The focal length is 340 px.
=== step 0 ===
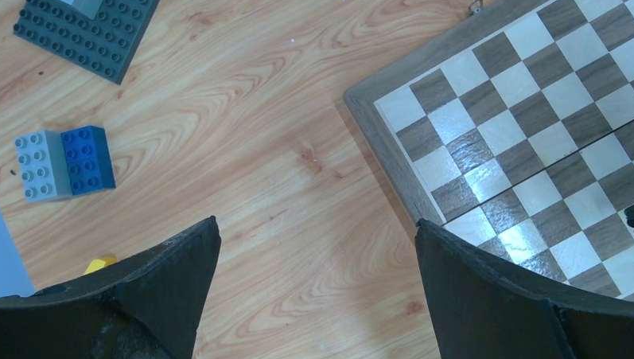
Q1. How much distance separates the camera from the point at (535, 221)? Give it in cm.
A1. 28.2 centimeters.

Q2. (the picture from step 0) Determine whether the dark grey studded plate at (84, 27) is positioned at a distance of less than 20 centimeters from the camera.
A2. No.

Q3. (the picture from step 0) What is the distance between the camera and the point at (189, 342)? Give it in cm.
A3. 11.6 centimeters.

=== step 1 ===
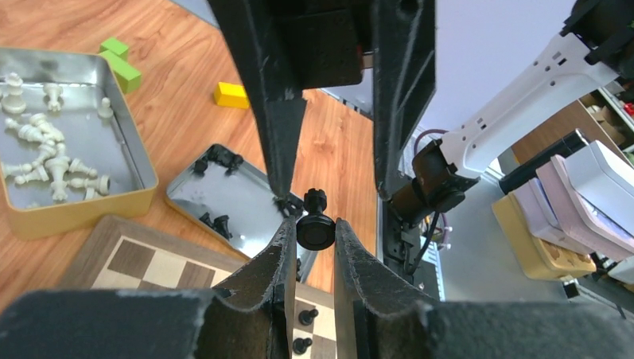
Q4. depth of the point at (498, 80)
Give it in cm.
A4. 73.2 centimeters.

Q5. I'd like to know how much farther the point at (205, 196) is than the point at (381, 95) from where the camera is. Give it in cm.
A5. 27.1 centimeters.

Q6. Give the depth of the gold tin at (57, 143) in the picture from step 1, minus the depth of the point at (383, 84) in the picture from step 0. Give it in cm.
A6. 5.9 centimeters.

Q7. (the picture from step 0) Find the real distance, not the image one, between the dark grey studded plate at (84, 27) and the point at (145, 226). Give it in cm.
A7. 21.1 centimeters.

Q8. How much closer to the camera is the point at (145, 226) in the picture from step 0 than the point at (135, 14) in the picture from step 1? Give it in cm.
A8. 19.6 centimeters.

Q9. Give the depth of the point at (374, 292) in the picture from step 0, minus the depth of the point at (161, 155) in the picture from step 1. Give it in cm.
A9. -10.0 centimeters.

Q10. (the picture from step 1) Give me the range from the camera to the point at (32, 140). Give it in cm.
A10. 34.3 centimeters.

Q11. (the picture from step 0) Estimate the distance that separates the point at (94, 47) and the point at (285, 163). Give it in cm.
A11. 23.0 centimeters.

